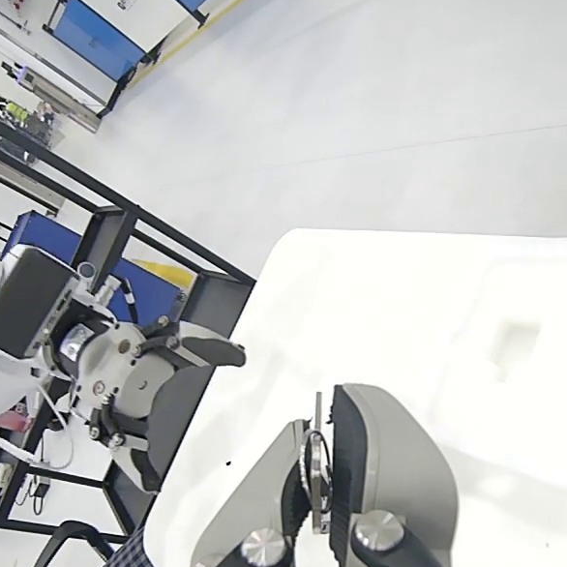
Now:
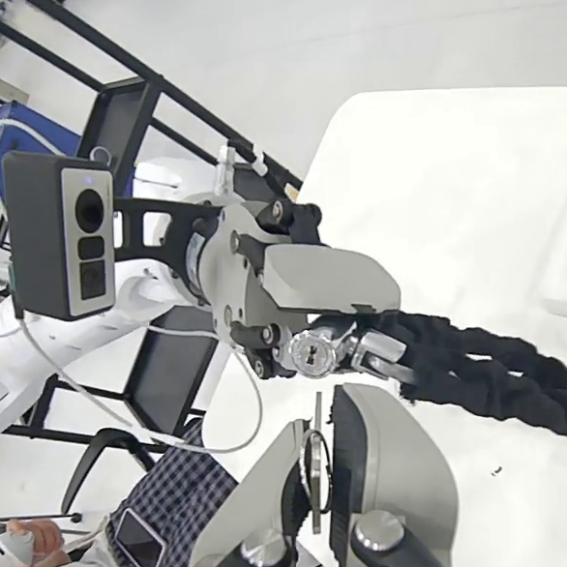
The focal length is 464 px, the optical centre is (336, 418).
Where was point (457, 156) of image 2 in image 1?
[364, 290]
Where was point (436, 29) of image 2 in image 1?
[409, 153]
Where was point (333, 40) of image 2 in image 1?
[323, 161]
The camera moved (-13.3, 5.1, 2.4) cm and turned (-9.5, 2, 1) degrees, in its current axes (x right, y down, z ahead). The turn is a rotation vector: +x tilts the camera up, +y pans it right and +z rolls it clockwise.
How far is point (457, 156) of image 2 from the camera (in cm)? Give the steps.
Match in image 1: (364, 290)
Lens distortion: too large to triangulate
Estimated depth ≈ 54.3 cm
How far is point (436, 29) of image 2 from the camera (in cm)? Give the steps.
Match in image 1: (409, 153)
Lens distortion: too large to triangulate
Estimated depth ≈ 137.4 cm
